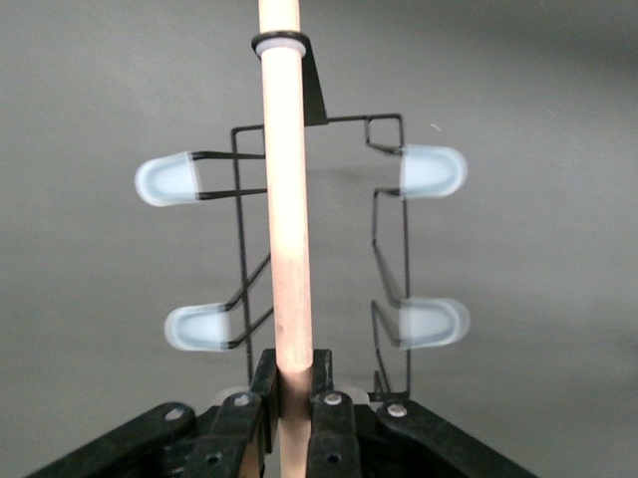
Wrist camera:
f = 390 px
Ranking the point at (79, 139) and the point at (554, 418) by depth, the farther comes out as the point at (554, 418).
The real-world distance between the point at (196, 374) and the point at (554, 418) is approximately 461 mm.
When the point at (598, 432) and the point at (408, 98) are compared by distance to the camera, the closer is the point at (408, 98).
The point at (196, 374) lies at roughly 477 mm from the camera.
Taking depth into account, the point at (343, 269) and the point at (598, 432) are 400 mm apart.
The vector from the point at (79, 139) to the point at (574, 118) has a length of 559 mm.
